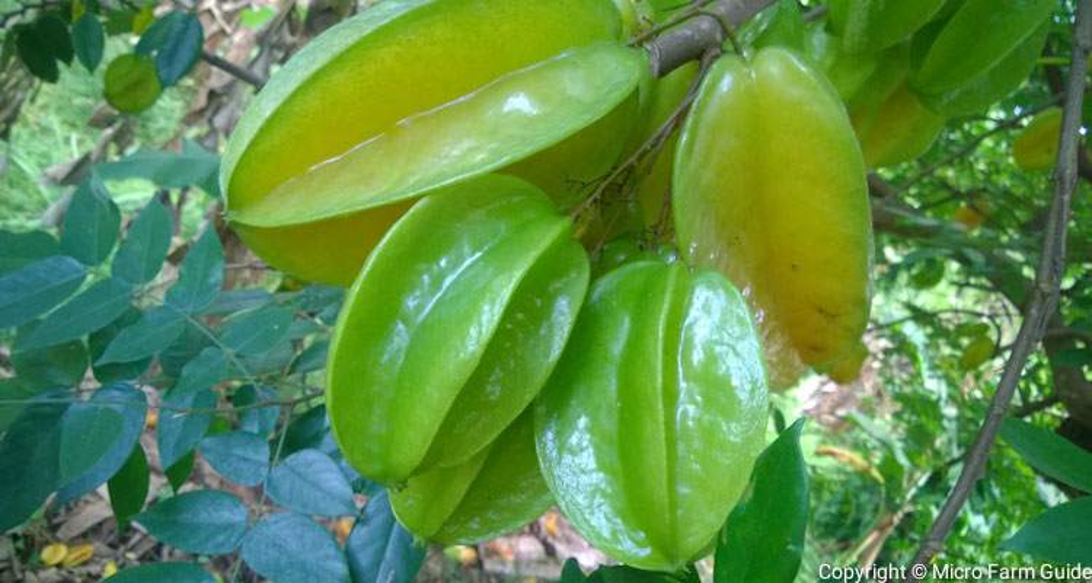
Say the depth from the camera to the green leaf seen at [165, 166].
about 589 mm
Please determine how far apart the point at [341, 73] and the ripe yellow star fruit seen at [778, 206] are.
about 139 mm
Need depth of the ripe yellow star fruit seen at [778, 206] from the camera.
about 382 mm
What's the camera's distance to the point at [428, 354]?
about 341 mm
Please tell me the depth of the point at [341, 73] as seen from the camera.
about 359 mm
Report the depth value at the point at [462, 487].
about 372 mm
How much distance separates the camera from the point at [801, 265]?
about 386 mm
